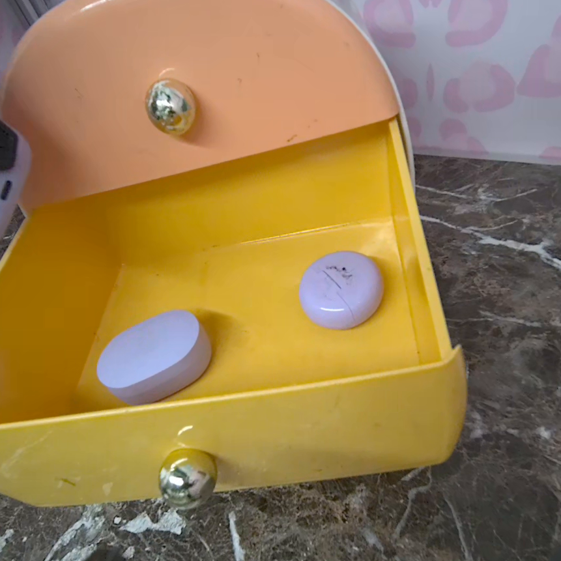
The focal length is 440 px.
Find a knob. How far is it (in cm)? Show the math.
Position in the image: (189, 471)
Edge pixels: (159, 479), (215, 479)
Size in the image = 215 − 159 = 56 px
True size ≈ 2.1 cm
Depth = focal length × true size / size in the image = 440 × 2.1 / 56 = 16.5 cm
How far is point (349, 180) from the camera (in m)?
0.274
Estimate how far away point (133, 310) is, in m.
0.293
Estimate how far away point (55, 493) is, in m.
0.206
